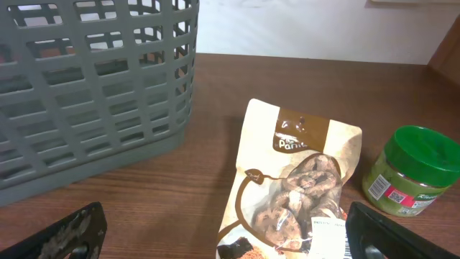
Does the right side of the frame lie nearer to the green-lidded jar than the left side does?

yes

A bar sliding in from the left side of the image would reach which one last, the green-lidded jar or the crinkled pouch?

the green-lidded jar

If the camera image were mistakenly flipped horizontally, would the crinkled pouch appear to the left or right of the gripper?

left

